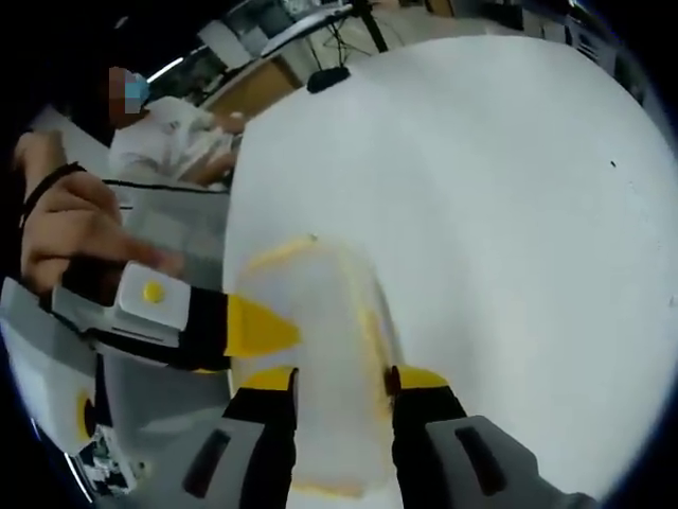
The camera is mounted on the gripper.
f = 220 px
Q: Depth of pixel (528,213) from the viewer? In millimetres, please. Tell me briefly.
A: Pixel (528,213) has a depth from the camera of 153 millimetres.
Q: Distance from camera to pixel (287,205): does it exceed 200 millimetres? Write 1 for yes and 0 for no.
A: 1
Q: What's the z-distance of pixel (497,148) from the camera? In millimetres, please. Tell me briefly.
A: Pixel (497,148) is at a depth of 183 millimetres.
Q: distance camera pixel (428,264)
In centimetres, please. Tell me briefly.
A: Relative to the camera, pixel (428,264) sits at a depth of 18.3 centimetres.
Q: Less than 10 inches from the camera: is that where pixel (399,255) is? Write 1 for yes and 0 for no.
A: 1
